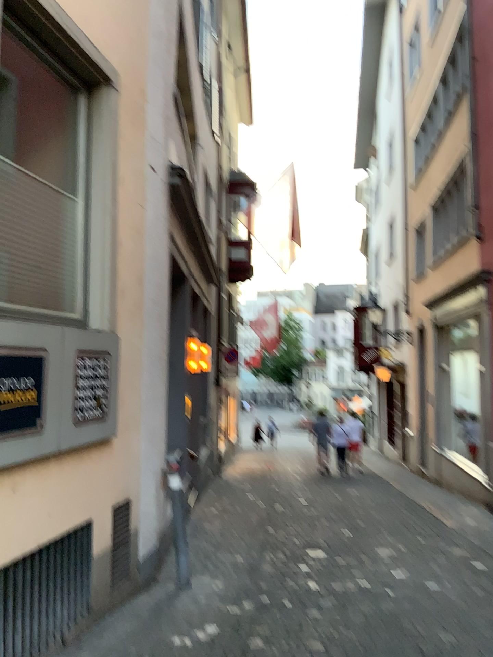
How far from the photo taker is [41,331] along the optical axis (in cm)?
295

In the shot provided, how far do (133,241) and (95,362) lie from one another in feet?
3.77

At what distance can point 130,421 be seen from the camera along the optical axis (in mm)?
4035

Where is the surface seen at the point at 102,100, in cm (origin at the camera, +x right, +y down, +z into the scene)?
(-100, -155, 383)

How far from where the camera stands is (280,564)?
480 centimetres

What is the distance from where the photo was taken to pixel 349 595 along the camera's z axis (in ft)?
13.8

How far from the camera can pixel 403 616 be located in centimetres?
384

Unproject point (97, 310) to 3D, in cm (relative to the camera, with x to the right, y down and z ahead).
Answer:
(-99, -7, 366)

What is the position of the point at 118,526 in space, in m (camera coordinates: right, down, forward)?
(-0.89, 1.44, 3.84)

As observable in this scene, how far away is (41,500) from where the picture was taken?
2.93 m

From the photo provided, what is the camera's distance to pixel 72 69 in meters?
3.63

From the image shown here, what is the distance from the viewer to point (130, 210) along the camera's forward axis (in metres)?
4.13

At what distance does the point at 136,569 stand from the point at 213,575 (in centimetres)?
78

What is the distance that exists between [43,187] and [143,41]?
178cm

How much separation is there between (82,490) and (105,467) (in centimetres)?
30

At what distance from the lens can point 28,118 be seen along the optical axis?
387cm

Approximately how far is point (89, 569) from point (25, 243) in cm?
204
